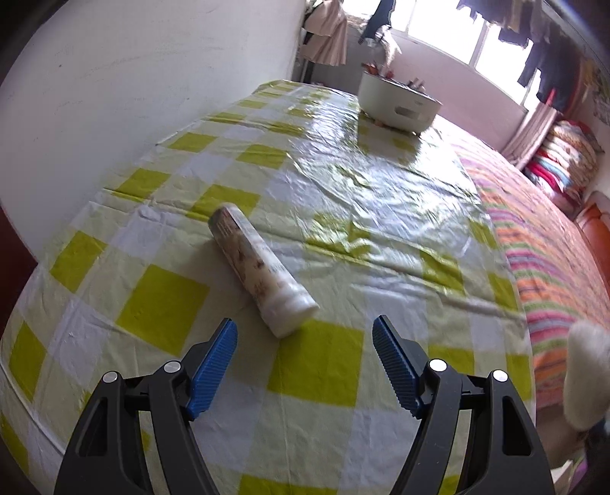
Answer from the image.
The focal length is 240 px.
**Question:** How far off is point <333, 190> from whoever took this picture?
**Answer:** roughly 10.0 in

**Question:** How far away from the viewer does point <328, 66> sit?
**Answer:** roughly 56.1 in

**Question:** Camera-to-point <228, 316> range?
**Answer:** roughly 5.7 in

**Question:** What's the camera depth reading for point <318, 248>?
**Answer:** roughly 7.7 in

**Question:** Give me the depth of point <125, 325>.
**Answer:** roughly 4.7 in

**Question:** How much extra depth does point <440, 205> have over point <328, 277>?
**Answer:** roughly 4.6 in

